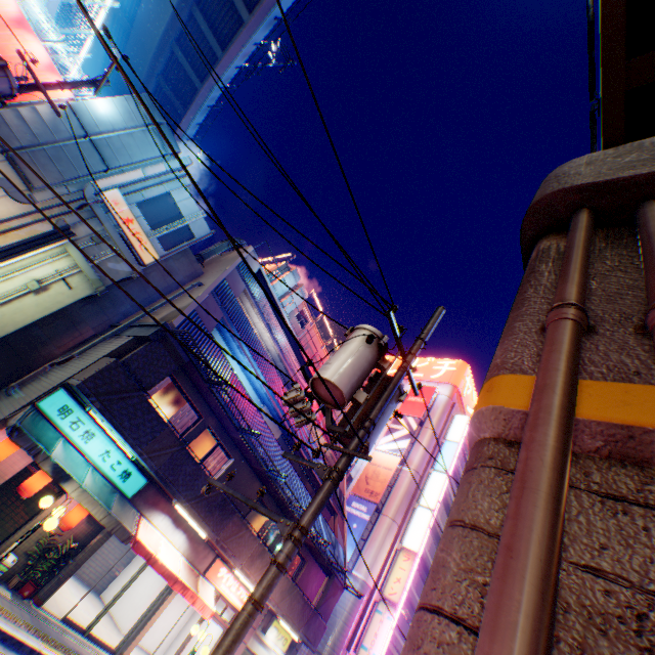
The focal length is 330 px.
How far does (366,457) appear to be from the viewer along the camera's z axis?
4844 mm

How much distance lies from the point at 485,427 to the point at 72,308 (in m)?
16.4

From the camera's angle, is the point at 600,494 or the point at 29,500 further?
the point at 29,500

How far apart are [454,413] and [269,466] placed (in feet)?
82.6

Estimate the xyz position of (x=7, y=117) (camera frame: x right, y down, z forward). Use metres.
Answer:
(-9.74, -6.40, 9.97)

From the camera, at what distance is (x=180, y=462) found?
11.5 metres

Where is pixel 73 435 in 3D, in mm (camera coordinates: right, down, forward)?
(-7760, 3294, 9992)

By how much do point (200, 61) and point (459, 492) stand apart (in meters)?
33.2

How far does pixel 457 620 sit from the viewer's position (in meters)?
1.41

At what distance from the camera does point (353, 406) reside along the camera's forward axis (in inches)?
258

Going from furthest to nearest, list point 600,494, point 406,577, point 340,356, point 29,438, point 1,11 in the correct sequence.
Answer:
point 406,577 > point 1,11 > point 29,438 > point 340,356 > point 600,494

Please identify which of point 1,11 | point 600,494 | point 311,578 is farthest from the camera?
point 311,578

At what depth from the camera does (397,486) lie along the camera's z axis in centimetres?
2673

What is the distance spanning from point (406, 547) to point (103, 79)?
30324 millimetres

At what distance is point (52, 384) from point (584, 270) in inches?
516

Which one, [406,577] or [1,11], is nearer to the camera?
[1,11]

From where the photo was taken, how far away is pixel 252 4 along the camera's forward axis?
2075 cm

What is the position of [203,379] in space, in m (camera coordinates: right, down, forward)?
(-4.61, 1.91, 12.13)

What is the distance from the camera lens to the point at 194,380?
12930 mm

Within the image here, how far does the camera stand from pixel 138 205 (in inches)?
520

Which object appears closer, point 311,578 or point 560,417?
point 560,417

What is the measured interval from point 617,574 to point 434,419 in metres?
32.3

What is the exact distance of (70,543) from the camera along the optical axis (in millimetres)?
10250
